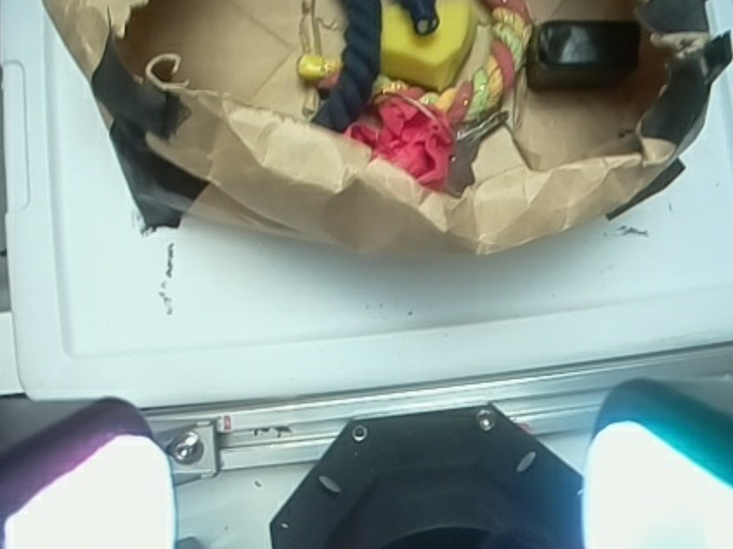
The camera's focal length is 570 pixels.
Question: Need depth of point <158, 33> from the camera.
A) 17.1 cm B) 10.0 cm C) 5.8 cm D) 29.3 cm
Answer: D

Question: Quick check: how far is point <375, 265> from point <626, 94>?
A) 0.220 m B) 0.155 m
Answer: B

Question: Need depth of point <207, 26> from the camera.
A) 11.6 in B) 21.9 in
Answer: A

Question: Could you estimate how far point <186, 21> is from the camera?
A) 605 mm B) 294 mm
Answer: B

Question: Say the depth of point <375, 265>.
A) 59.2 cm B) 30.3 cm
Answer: B

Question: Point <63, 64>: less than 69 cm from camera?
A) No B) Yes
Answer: B

